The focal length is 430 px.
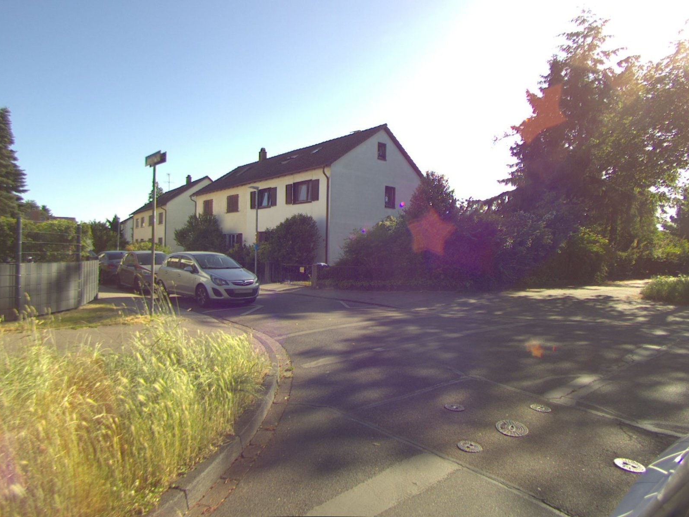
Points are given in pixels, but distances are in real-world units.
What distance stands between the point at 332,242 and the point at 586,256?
13793 millimetres

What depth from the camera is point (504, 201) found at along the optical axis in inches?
1113

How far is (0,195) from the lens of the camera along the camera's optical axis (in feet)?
134

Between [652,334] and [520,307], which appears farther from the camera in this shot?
[520,307]

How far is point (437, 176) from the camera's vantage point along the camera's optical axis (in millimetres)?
17765

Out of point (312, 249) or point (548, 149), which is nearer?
point (312, 249)

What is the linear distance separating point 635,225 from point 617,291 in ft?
68.2

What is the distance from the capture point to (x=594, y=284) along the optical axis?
21712mm

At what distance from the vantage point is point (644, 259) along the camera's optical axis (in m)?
32.9

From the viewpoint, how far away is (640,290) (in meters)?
19.1

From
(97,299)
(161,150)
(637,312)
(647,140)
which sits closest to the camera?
(161,150)

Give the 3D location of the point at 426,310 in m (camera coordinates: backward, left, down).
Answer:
(-11.75, -2.20, 1.36)

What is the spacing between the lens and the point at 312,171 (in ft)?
81.0

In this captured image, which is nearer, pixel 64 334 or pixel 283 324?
pixel 64 334

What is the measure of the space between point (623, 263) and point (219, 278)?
96.0 ft

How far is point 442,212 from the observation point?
56.4ft

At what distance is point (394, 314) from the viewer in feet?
34.3

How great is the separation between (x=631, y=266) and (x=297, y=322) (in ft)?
97.7

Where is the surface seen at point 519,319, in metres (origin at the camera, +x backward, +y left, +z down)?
(-10.66, -4.22, 1.41)

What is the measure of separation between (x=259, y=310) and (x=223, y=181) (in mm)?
25904

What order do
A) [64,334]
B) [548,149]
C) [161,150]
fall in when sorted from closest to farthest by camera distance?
[64,334], [161,150], [548,149]

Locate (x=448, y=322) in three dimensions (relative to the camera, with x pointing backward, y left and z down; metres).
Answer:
(-9.55, -2.26, 1.34)

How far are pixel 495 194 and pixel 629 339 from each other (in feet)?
72.4
